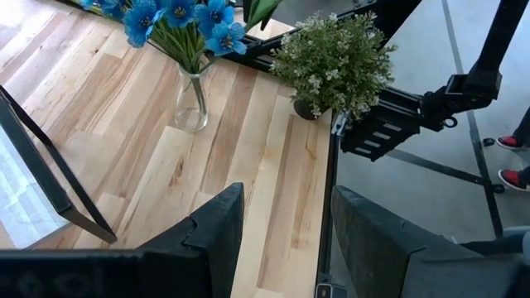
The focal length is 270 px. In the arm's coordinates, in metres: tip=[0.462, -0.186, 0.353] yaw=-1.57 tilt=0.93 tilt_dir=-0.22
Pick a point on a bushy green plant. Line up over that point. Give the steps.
Bushy green plant: pixel (332, 64)
Spot straight below the gripper: (208, 282)
Error right in the picture ≈ 0.133 m
Error up in the picture ≈ 0.281 m
Picture right, in the arm's axes = (cos(yaw), sin(yaw)) = (cos(-1.57), sin(-1.57)) = (0.001, -1.000)
Picture up, in the arm's axes = (-sin(yaw), cos(yaw)) = (1.000, 0.001)
Move = error right × picture right + error up × picture up = 0.133 × (0.001, -1.000) + 0.281 × (1.000, 0.001) = (0.281, -0.133) m
Goal = tip + move = (0.462, -0.186) + (0.281, -0.133) = (0.743, -0.319) m
Length of the move = √(0.281² + (-0.133)²) = 0.311 m
Lined up to begin with (within 0.02 m)? 0.311 ≥ 0.02, so no
